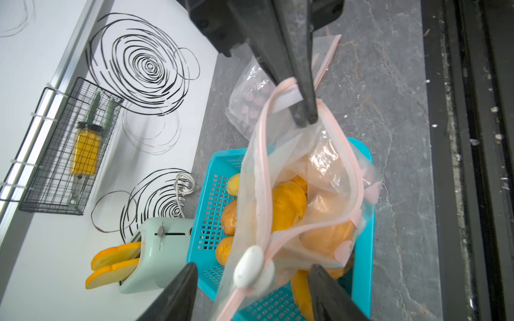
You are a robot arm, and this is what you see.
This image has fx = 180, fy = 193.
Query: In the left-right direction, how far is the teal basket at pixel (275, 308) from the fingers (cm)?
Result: Close to 3.1 cm right.
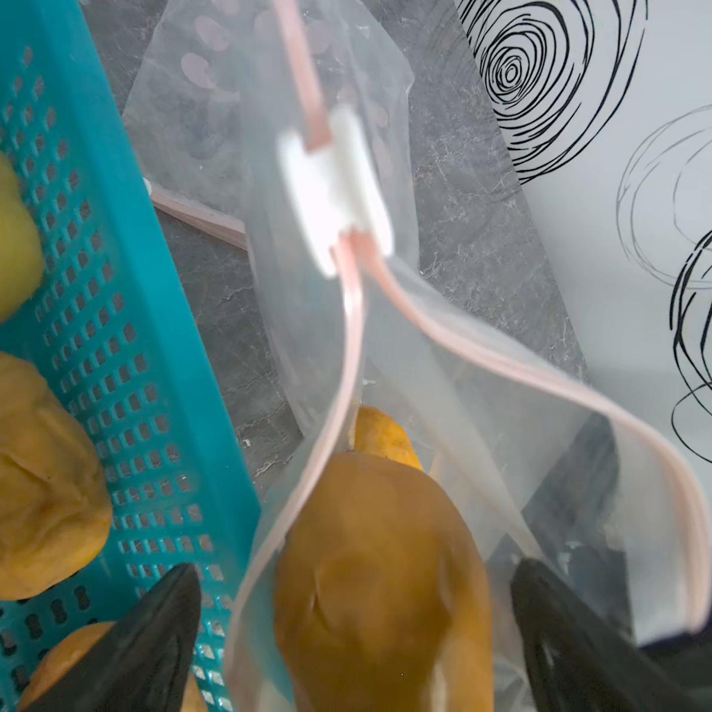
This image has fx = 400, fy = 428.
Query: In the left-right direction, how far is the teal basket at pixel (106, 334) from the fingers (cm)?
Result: Close to 9.1 cm left.
